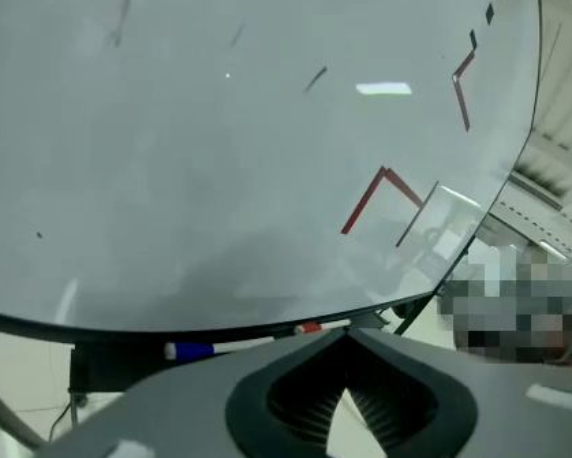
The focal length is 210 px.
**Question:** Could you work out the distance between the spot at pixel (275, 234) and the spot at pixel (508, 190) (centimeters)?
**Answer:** I get 470.5 centimeters.

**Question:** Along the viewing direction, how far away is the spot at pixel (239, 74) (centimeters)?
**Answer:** Somewhere near 9.9 centimeters.

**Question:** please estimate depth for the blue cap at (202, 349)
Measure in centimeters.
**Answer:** Somewhere near 17.6 centimeters.

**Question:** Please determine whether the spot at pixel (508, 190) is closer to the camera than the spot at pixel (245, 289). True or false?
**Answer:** false

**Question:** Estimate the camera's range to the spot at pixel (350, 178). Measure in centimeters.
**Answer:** Roughly 17.4 centimeters.

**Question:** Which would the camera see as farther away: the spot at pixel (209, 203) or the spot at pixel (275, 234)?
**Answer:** Looks like the spot at pixel (275, 234).

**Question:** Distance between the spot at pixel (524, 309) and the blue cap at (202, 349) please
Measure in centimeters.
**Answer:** ~28.2 centimeters

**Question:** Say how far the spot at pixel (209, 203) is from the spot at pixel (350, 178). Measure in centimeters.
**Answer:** approx 11.6 centimeters

